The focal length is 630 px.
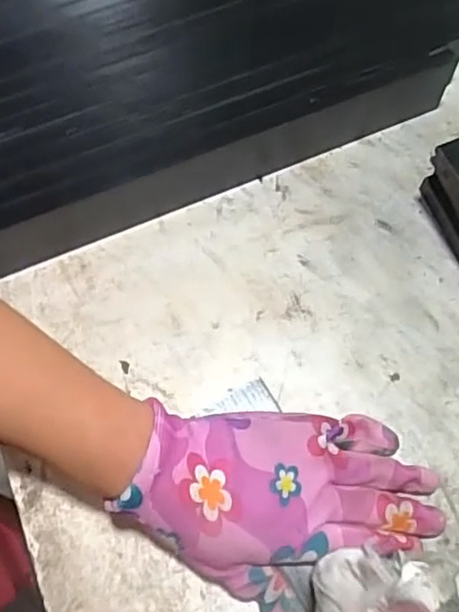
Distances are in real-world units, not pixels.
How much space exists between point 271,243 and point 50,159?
15.8 centimetres

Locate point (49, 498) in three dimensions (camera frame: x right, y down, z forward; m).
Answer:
(-0.108, 0.116, 0.376)

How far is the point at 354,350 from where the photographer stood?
16.20 inches

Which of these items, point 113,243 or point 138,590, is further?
point 113,243

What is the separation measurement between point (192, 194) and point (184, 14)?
134mm

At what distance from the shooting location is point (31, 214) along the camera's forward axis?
0.401 metres

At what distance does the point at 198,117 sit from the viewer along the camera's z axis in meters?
0.421

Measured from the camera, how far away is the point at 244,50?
0.445 m

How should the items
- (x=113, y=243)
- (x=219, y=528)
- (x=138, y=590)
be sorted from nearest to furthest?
1. (x=219, y=528)
2. (x=138, y=590)
3. (x=113, y=243)

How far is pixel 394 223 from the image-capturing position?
17.68 inches

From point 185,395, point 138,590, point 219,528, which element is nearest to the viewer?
point 219,528

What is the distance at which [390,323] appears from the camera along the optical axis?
420 mm

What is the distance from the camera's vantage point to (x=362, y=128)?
466mm

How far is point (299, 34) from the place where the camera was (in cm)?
45.5

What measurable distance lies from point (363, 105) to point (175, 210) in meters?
0.150

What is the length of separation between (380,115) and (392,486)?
0.267 meters

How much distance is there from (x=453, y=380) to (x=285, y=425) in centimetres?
12.4

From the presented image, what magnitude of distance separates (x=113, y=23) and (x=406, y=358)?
0.322 meters

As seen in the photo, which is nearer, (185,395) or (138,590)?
(138,590)

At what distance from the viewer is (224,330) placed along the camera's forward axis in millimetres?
420

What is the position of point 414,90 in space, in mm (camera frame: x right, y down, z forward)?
(132, -153, 447)

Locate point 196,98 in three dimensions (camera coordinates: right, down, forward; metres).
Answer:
(-0.022, -0.141, 0.435)

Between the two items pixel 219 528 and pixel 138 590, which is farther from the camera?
pixel 138 590
